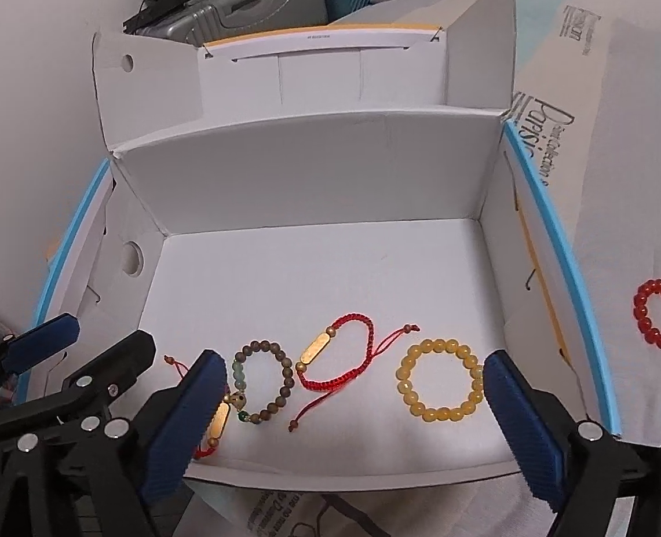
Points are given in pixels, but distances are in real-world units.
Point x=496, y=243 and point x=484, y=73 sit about 160 mm from each other.
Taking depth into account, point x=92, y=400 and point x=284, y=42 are 467 mm apart.
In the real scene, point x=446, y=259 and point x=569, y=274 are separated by 149 mm, point to point.
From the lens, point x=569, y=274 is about 157 mm away.
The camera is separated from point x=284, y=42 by 409 mm.
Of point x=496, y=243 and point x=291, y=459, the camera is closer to point x=291, y=459.
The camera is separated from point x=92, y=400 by 99 mm.
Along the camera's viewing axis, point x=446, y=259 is 304 mm out.
